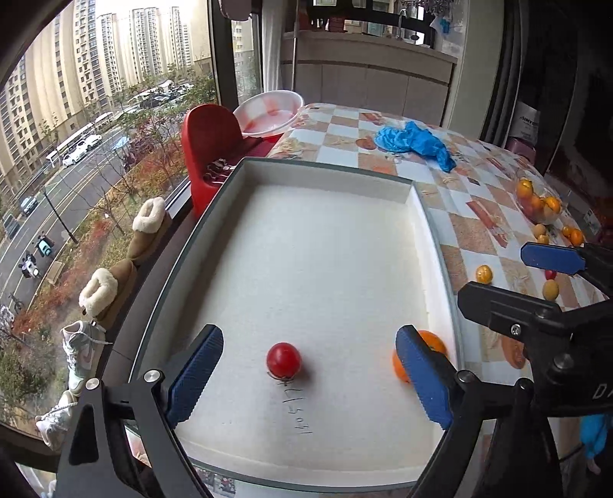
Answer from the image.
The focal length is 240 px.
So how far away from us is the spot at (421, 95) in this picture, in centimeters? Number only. 116.4
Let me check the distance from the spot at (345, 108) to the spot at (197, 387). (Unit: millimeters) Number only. 670
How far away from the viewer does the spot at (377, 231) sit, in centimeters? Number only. 24.0
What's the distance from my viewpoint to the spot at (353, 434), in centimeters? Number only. 12.1
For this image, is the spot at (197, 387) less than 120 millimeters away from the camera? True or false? True.
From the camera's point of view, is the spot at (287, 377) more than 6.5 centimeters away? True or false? True.
